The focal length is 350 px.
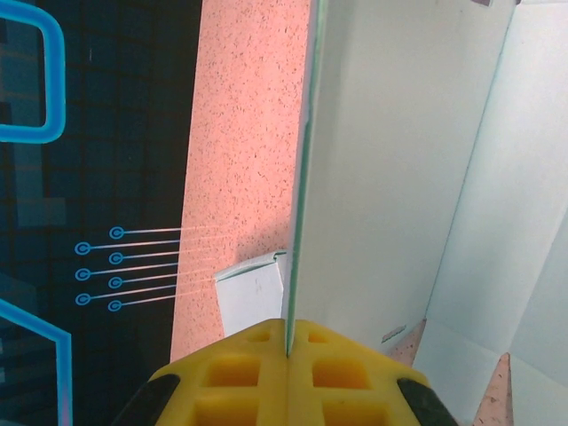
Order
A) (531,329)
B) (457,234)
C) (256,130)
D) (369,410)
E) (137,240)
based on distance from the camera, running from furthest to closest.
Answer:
1. (137,240)
2. (256,130)
3. (457,234)
4. (531,329)
5. (369,410)

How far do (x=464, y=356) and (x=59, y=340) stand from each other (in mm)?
490

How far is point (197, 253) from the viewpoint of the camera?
0.452 metres

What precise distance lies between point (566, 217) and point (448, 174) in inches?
1.91

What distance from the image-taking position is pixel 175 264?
0.511 metres

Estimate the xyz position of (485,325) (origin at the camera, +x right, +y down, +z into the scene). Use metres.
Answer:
(0.099, 0.055, 0.168)

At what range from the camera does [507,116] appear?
156 mm

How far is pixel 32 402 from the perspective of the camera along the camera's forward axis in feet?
1.521

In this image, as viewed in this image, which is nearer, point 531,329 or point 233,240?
point 531,329

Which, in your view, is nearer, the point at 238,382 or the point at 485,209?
the point at 238,382

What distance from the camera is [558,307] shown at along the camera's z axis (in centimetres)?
14.4

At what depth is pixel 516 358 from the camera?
157 mm

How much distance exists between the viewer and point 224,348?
0.074 meters

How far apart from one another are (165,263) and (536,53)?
47.5 cm

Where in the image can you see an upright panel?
[382, 177]

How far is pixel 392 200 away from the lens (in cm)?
13.5

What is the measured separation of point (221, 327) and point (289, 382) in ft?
1.202

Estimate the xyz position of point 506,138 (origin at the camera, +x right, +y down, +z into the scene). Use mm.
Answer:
(102, -34, 157)
